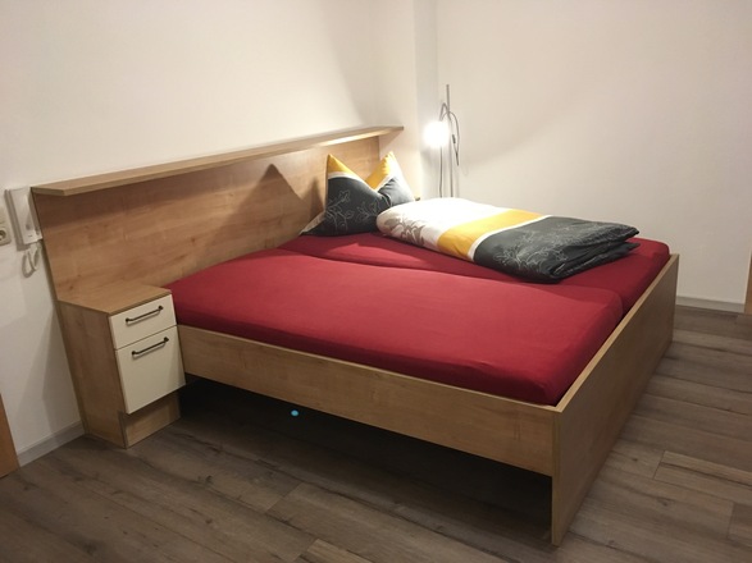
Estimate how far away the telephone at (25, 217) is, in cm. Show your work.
Opposite edges: (16, 187), (30, 245)
Real size across the view ≈ 23.8 cm
Apparent size = √((30 - 16)² + (245 - 187)²) = 60 px
Focal length ≈ 630 px
Depth = focal length · real size / apparent size = 630 · 23.8 / 60 = 249.9 cm
